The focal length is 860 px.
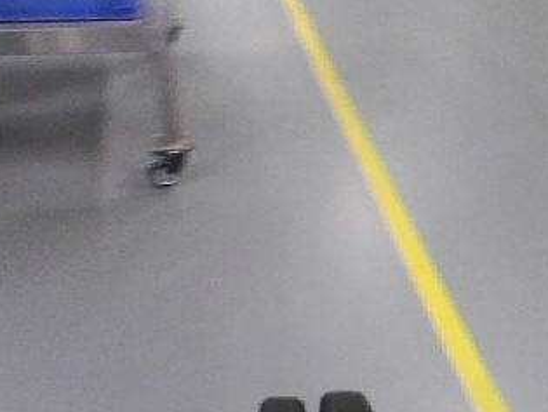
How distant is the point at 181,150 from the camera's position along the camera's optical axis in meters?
1.961

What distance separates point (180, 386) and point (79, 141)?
91.1cm

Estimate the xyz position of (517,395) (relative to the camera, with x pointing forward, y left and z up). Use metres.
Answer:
(1.445, -0.417, -0.325)

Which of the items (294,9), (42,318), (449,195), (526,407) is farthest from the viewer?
(294,9)

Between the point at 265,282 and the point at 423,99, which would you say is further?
the point at 423,99

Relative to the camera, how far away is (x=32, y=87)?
242.9cm

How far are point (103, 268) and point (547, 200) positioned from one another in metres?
1.005

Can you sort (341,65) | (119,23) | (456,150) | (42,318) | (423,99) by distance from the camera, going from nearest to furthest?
(42,318) < (119,23) < (456,150) < (423,99) < (341,65)

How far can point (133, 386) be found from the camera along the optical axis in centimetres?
147.4

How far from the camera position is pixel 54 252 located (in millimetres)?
1792

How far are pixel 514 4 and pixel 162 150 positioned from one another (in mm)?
1601

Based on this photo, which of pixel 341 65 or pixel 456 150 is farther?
pixel 341 65

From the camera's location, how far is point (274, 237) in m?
1.836

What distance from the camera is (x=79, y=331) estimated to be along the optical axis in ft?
5.224

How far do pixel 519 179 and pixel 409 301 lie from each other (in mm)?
553

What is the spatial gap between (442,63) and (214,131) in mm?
783

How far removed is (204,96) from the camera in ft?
7.833

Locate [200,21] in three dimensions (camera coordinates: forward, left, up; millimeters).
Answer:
(2837, 237, 600)

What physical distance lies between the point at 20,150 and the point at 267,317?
87.6 cm

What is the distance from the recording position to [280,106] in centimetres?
233.8

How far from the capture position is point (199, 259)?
177.0 centimetres

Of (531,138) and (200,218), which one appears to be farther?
(531,138)

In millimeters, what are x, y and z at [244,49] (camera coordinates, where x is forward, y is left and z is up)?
(2651, 90, 479)
